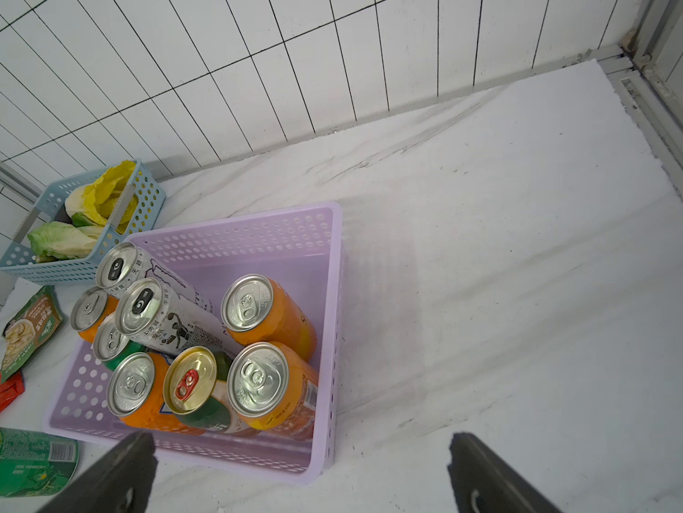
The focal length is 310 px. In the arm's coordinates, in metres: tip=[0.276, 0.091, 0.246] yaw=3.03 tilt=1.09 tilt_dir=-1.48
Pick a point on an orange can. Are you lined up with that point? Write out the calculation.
Orange can: pixel (272, 379)
Spot straight below the gripper: (391, 480)
Offset right in the image ≈ -0.069 m
Offset up in the image ≈ 0.059 m
Image right, in the arm's axes = (cos(yaw), sin(yaw)) = (cos(3.03), sin(3.03)) = (-0.994, 0.111)
Image up, in the arm's axes = (-sin(yaw), cos(yaw)) = (-0.111, -0.994)
Move = offset right * image right + offset up * image up = -0.069 * (-0.994, 0.111) + 0.059 * (-0.111, -0.994) = (0.062, -0.066) m
Goal = tip + move = (0.276, 0.091) + (0.062, -0.066) = (0.338, 0.025) m
Distance to move = sqrt(0.062^2 + (-0.066)^2) = 0.091 m
Lined up (within 0.02 m)? 0.091 >= 0.02, so no
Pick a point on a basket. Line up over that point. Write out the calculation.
Basket: pixel (284, 244)
Spot straight below the gripper: (391, 480)
Offset right in the image ≈ -0.102 m
Offset up in the image ≈ 0.253 m
Image right, in the arm's axes = (cos(yaw), sin(yaw)) = (cos(3.03), sin(3.03)) = (-0.994, 0.111)
Image up, in the arm's axes = (-sin(yaw), cos(yaw)) = (-0.111, -0.994)
Move = offset right * image right + offset up * image up = -0.102 * (-0.994, 0.111) + 0.253 * (-0.111, -0.994) = (0.073, -0.263) m
Goal = tip + move = (0.276, 0.091) + (0.073, -0.263) = (0.349, -0.172) m
Distance to move = sqrt(0.073^2 + (-0.263)^2) = 0.273 m
Lined up before moving (within 0.02 m)? 0.273 >= 0.02, so no
